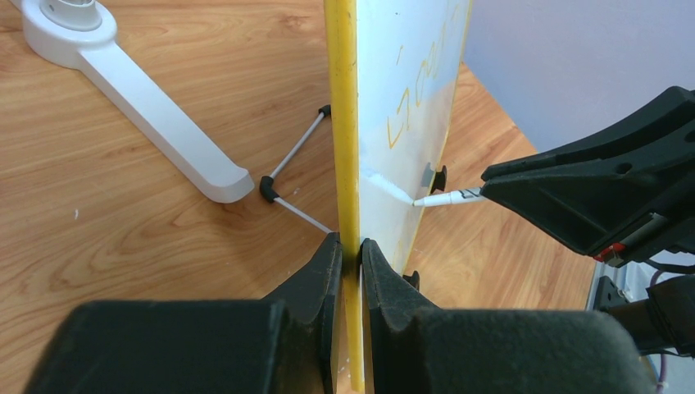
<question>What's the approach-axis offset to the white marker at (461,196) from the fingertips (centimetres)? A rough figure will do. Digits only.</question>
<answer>9</answer>
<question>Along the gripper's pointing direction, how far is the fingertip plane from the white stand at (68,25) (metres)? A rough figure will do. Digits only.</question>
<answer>0.18</answer>
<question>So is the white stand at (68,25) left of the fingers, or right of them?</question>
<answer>left</answer>
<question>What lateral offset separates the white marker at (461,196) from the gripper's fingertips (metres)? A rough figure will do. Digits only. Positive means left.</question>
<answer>-0.08</answer>
